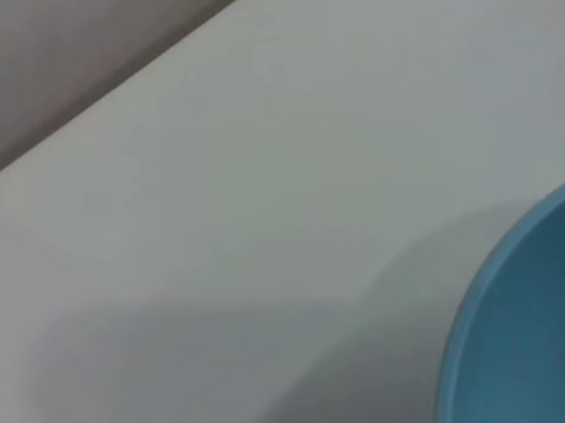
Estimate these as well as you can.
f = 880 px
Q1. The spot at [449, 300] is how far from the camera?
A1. Roughly 26.1 cm.

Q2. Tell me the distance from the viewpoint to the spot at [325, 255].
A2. Roughly 27.0 cm.

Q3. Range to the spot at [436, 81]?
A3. Roughly 30.0 cm.

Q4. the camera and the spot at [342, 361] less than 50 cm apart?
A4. Yes.

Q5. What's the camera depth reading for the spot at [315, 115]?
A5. Roughly 29.6 cm.

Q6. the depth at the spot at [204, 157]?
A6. Roughly 28.9 cm.

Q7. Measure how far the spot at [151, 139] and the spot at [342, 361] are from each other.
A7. Roughly 9.9 cm.

